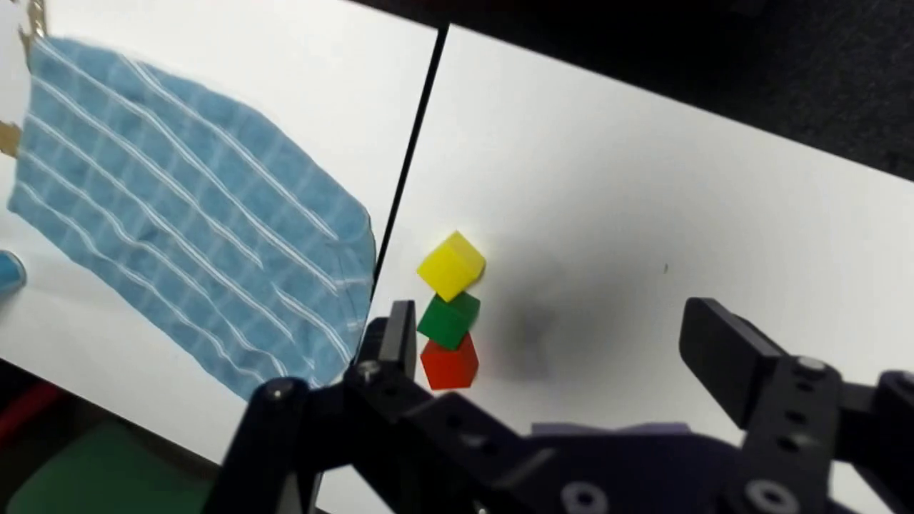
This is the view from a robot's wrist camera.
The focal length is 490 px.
Judging by the image, how wide do you think the green block located at (x=448, y=316) is? Reply in plain English. About 5.0 centimetres across.
Determine whether the yellow cube located at (x=452, y=266) is narrower than 4.3 centimetres. nope
In the actual world, the yellow cube located at (x=452, y=266) is how far from the blue striped cloth located at (x=169, y=188)? Reply in plain English. approx 39.4 centimetres
